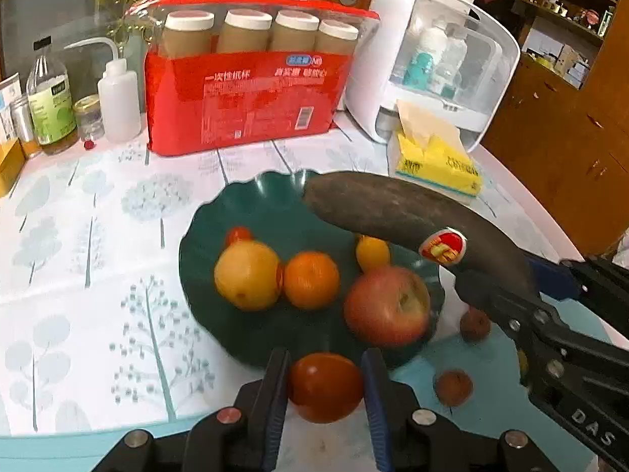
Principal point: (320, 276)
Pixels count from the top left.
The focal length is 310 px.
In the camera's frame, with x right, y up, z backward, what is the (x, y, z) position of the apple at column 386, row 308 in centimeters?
(4.5, -1.9, -21.0)
